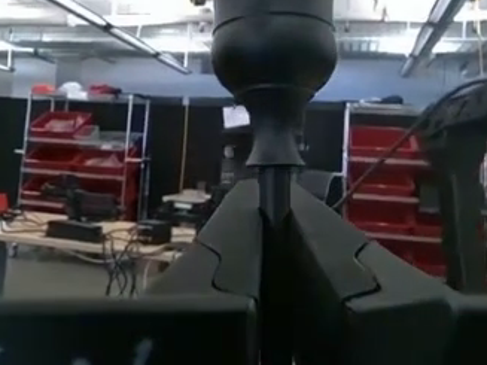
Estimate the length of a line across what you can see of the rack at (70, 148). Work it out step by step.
Actual span ≈ 125.5 cm
Edge pixels: (24, 147), (146, 157)
Span in the image = √((146 − 24)² + (157 − 147)²) = 122 px
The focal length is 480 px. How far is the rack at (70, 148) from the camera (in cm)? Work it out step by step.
Depth = focal length × actual span / span in the image = 480 × 125.5 / 122 = 493.8 cm
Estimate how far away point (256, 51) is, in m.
0.090
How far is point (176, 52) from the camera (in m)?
5.279
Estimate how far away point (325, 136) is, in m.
4.619
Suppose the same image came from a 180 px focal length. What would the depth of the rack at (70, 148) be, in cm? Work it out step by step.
Depth = focal length × actual span / span in the image = 180 × 125.5 / 122 = 185.2 cm
